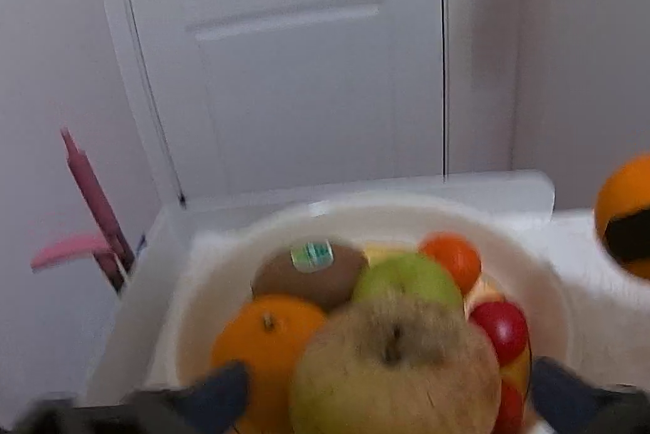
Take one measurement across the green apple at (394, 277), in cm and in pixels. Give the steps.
True span: about 4.2 cm
Edge pixels: (362, 274), (454, 283)
Span in the image = sqrt((454 - 362)^2 + (283 - 274)^2) = 92 px
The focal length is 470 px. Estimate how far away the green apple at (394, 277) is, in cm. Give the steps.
Depth = focal length * true span / span in the image = 470 * 4.2 / 92 = 21.5 cm
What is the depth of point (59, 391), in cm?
67.4
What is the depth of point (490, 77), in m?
1.099
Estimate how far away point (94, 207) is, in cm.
37.8
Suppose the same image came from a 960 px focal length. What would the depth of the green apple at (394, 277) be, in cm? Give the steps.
Depth = focal length * true span / span in the image = 960 * 4.2 / 92 = 43.8 cm
